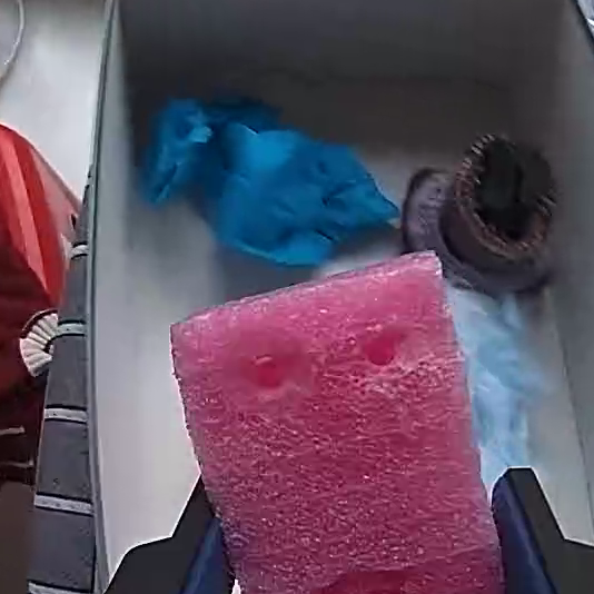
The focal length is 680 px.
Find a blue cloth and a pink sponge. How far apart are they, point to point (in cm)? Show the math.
Blue cloth: pixel (280, 197), depth ≈ 28.1 cm
Pink sponge: pixel (324, 393), depth ≈ 10.0 cm
Difference across the image ≈ 6.8 cm
Depth difference = 28.1 - 10.0 = 18.1 cm
Total distance = √(difference across the image² + depth difference²) = √(6.8² + 18.1²) = 19.3 cm
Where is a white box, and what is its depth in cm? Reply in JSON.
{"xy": [397, 57], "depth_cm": 33.0}
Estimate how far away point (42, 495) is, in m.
0.267
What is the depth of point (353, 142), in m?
0.336
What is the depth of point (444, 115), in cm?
35.1
